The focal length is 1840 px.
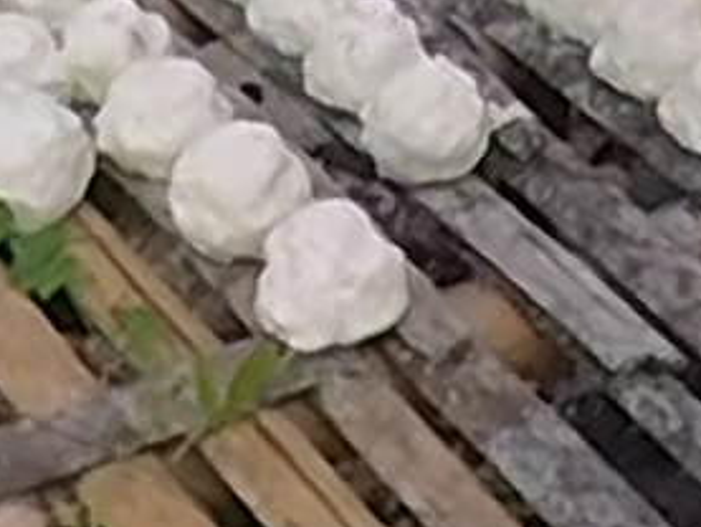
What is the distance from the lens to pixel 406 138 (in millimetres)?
1012

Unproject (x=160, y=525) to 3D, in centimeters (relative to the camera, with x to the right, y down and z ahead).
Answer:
(-8.6, 12.0, 85.1)

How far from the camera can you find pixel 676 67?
107.8cm

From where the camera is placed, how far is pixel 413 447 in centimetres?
88.5

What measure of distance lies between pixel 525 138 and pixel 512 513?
28.1 centimetres

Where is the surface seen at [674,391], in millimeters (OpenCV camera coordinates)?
(162, 64, 908)

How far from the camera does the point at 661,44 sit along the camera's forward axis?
1.081 m

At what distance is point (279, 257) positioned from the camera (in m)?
0.923

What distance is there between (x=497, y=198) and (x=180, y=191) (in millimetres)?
172

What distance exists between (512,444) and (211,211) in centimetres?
20.9

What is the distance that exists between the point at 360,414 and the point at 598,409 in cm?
11.7

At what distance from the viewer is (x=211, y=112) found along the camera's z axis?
103.3 cm

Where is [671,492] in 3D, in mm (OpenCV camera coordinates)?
(152, 109, 858)

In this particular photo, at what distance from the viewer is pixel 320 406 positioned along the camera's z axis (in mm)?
916

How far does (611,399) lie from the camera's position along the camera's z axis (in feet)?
2.975

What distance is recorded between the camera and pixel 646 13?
3.562 ft
